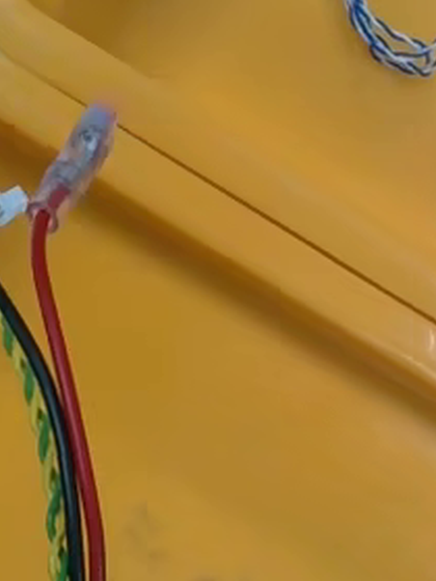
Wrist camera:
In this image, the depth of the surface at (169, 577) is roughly thirteen inches.
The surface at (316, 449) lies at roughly thirteen inches from the camera.
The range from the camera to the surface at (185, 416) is twelve inches.
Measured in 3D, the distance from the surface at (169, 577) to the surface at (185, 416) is three inches.
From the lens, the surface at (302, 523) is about thirteen inches away.
